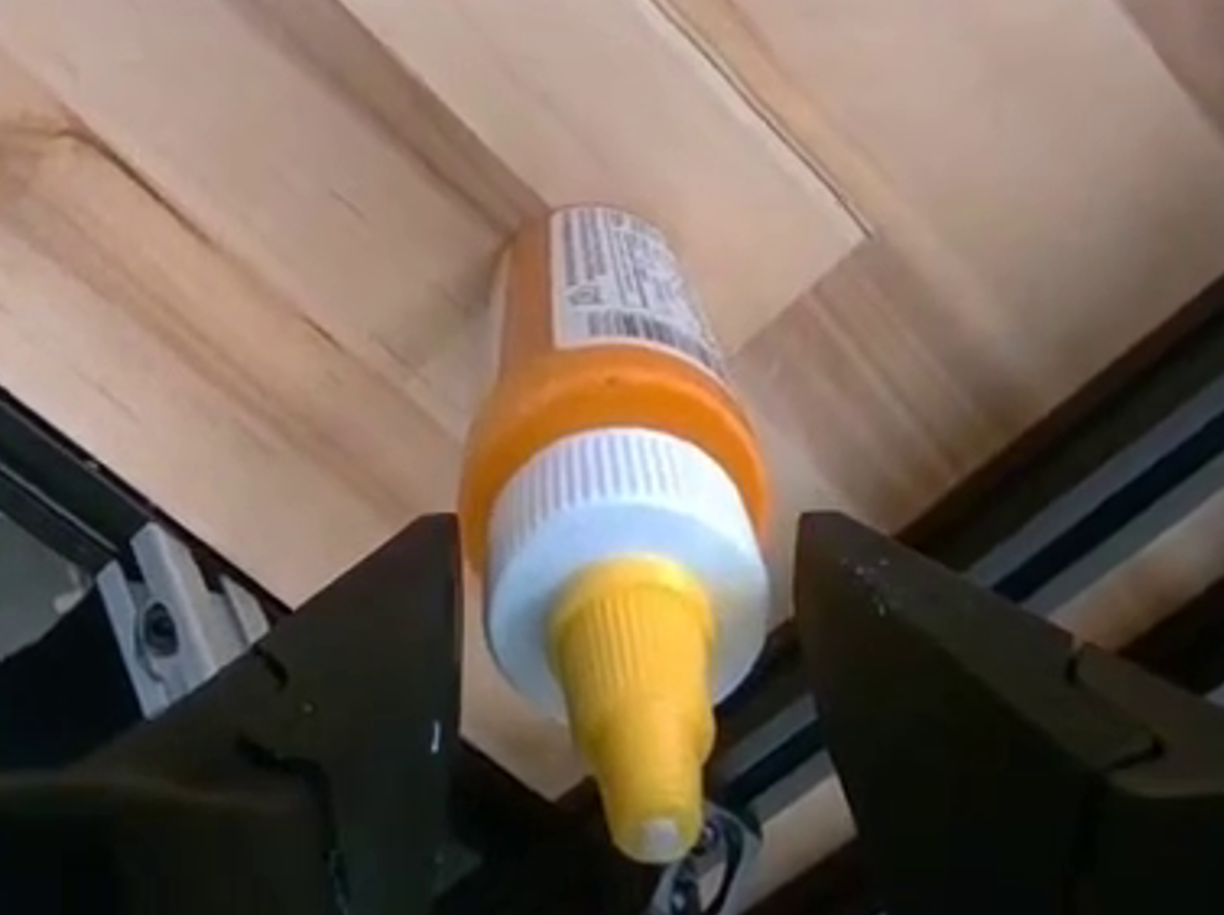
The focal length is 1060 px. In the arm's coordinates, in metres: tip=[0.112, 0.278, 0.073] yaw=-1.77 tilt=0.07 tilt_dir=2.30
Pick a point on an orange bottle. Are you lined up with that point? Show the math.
Orange bottle: pixel (602, 475)
Where the gripper would land: (650, 551)
Gap right in the picture ~ -0.005 m
Gap up in the picture ~ 0.014 m
Picture right, in the arm's axes = (cos(yaw), sin(yaw)) = (cos(-1.77), sin(-1.77)) = (-0.198, -0.980)
Picture up, in the arm's axes = (-sin(yaw), cos(yaw)) = (0.980, -0.198)
Move = gap right * picture right + gap up * picture up = -0.005 * (-0.198, -0.980) + 0.014 * (0.980, -0.198) = (0.015, 0.002) m
Target = tip + move = (0.112, 0.278) + (0.015, 0.002) = (0.127, 0.280) m
Length of the move = sqrt(0.015**2 + 0.002**2) = 0.015 m
Lined up (within 0.02 m)? 0.015 < 0.02, so yes
